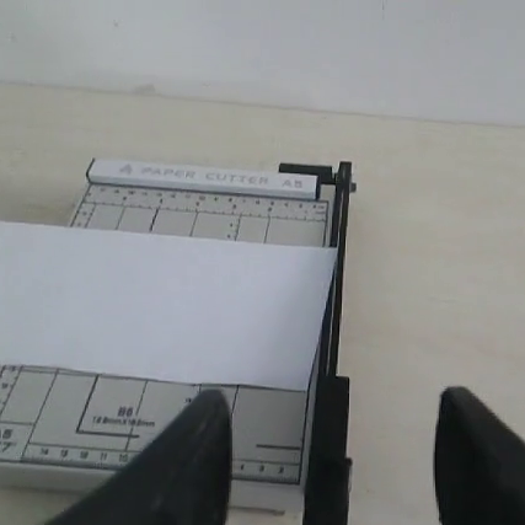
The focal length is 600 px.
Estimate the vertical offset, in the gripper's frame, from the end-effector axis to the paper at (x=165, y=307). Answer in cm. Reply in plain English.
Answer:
The up/down move of the end effector in its own frame that lines it up with the paper at (x=165, y=307) is 7.9 cm down.
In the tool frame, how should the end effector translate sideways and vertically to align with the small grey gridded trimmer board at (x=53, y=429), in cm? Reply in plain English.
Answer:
The gripper should go 14.5 cm to the left and 11.8 cm down.
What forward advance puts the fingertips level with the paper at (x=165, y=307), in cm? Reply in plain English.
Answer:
The paper at (x=165, y=307): 23.8 cm.
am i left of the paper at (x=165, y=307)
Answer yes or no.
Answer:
No
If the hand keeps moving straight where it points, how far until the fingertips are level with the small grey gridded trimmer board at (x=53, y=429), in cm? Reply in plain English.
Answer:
Still 16.9 cm.
